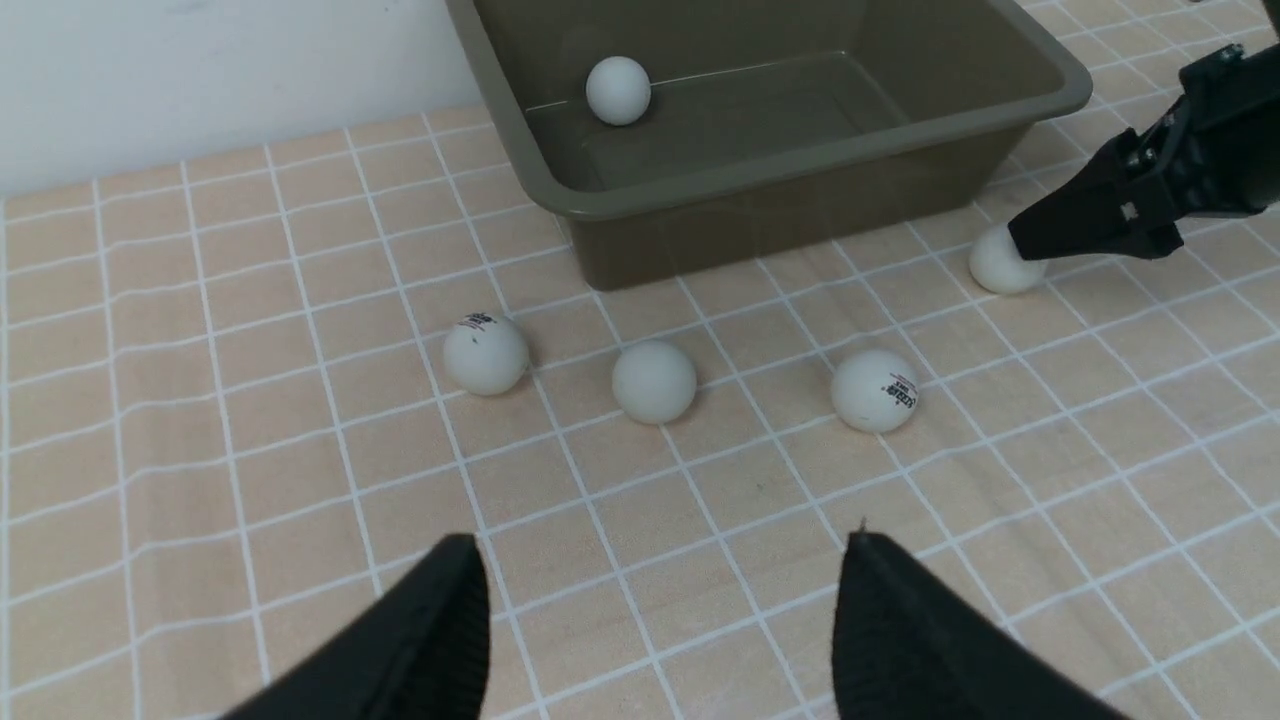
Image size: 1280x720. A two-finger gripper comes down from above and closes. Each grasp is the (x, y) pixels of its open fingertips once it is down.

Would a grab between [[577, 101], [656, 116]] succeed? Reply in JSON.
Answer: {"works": true}

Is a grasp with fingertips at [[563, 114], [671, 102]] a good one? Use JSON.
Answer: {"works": true}

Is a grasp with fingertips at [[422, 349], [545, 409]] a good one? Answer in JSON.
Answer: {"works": true}

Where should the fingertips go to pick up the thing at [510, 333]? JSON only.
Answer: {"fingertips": [[432, 354], [547, 384]]}

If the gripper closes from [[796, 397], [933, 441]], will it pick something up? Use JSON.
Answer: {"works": true}

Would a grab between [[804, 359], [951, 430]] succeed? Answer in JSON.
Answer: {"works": true}

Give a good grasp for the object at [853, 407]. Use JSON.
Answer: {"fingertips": [[807, 385], [928, 433]]}

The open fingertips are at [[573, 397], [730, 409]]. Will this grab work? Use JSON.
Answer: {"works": true}

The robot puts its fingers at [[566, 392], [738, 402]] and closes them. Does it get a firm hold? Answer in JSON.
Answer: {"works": true}

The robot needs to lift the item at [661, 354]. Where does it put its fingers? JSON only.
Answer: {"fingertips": [[591, 394], [714, 404]]}

